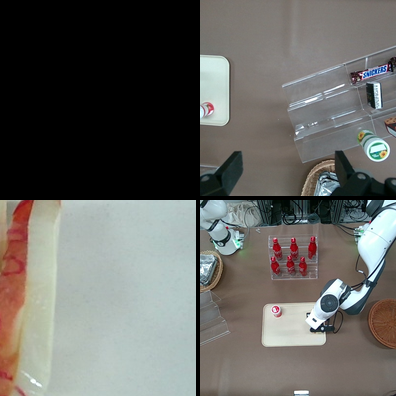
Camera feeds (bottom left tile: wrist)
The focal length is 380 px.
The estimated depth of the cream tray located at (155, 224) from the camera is 218 mm.
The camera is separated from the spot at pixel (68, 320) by 222 mm.
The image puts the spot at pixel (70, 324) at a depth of 223 mm.
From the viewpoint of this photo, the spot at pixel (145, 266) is 224 mm away.
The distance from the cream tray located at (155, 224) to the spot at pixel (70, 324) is 74 mm.
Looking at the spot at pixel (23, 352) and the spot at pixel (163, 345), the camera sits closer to the spot at pixel (23, 352).
